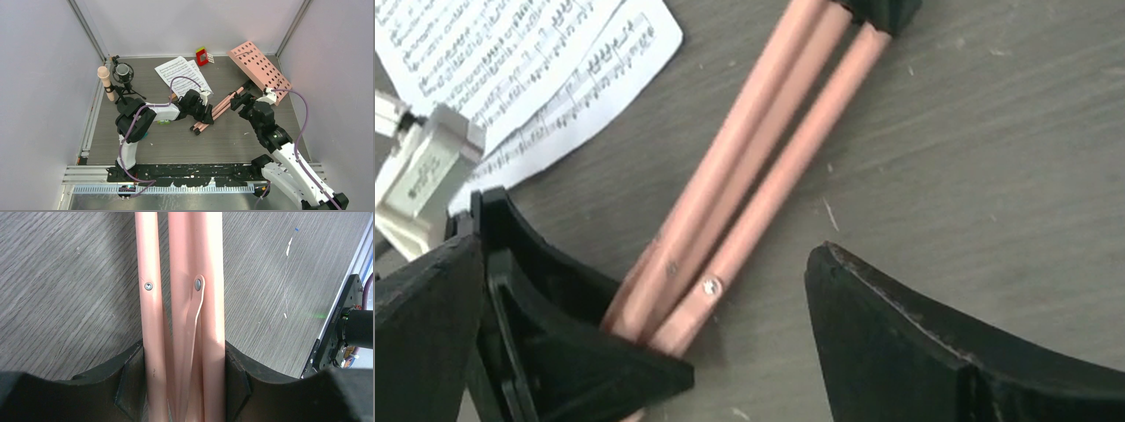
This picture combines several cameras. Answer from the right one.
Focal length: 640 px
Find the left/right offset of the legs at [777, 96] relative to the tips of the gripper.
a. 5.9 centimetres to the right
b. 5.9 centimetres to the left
a
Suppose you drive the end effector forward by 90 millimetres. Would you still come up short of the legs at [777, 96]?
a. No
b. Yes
b
